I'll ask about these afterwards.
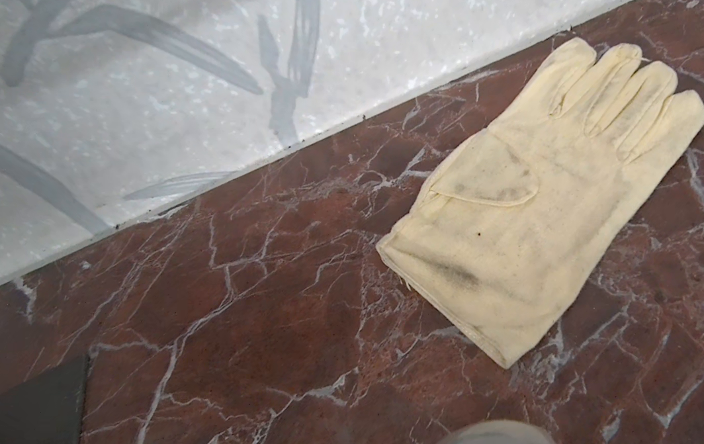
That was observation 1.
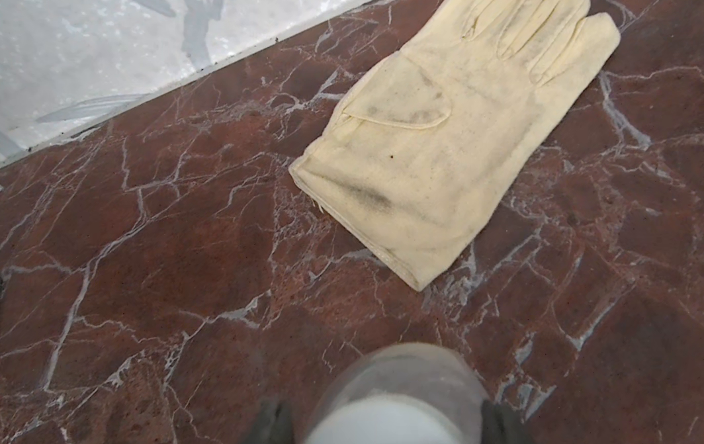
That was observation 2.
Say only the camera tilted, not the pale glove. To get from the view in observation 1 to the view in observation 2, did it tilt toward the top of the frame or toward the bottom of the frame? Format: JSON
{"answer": "toward the bottom of the frame"}

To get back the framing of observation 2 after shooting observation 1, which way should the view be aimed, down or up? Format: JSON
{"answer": "down"}

